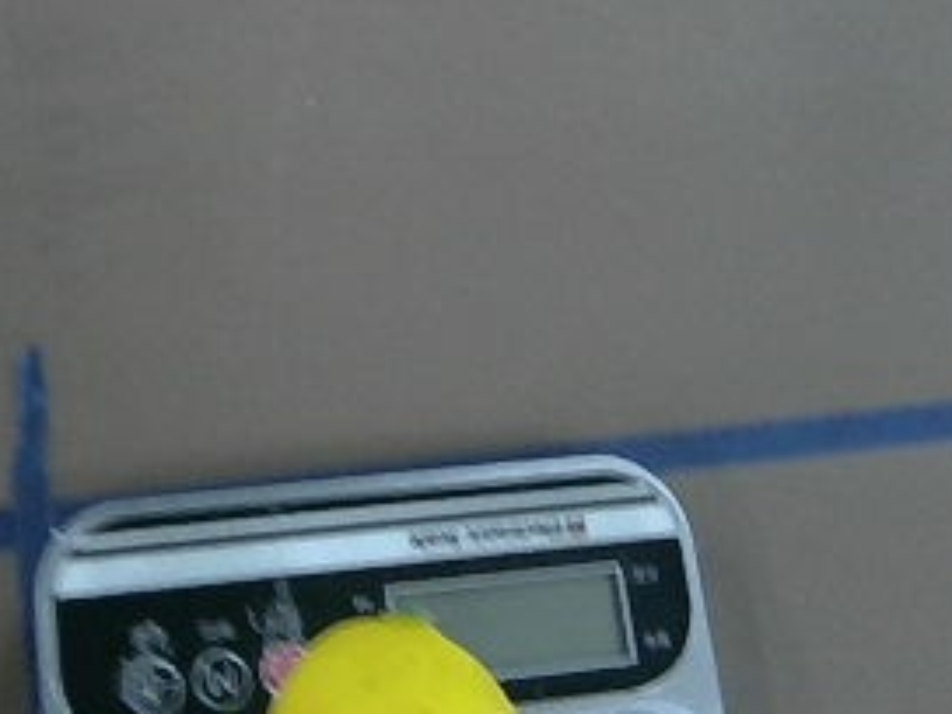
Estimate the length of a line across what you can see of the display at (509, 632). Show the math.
True span: about 2.2 cm
Opposite edges: (504, 575), (514, 676)
Span in pixels = sqrt((514 - 504)^2 + (676 - 575)^2) = 101 px
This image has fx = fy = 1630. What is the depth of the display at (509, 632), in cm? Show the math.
Distance = focal length * true span / span in pixels = 1630 * 2.2 / 101 = 35.5 cm
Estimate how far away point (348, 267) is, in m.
0.40
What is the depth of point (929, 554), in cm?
40.3
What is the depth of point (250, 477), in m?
0.38
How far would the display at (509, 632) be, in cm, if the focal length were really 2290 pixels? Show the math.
Distance = focal length * true span / span in pixels = 2290 * 2.2 / 101 = 49.9 cm
